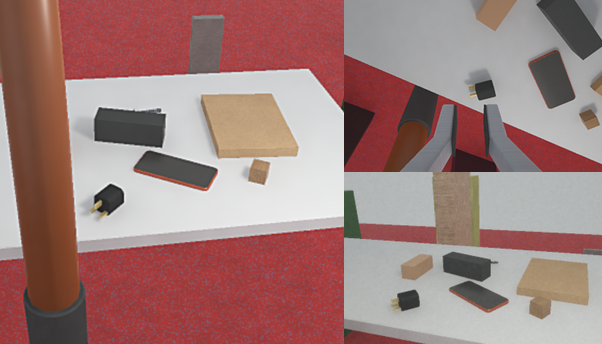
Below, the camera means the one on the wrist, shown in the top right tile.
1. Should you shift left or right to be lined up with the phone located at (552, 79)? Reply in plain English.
In the photo, the phone located at (552, 79) is found to the right of the gripper.
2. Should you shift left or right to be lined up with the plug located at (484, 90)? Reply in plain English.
In the photo, the plug located at (484, 90) is found to the right of the gripper.
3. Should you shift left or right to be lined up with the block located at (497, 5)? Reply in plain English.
In the photo, the block located at (497, 5) is found to the right of the gripper.
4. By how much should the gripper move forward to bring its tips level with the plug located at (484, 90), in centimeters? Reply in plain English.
The approach-axis offset between the TCP and the plug located at (484, 90) is 29.8 centimeters.
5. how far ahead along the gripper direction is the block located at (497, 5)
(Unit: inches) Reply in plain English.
The along-axis distance from the fingertips to the block located at (497, 5) works out to 11.8 inches.
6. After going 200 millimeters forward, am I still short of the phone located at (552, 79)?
Yes
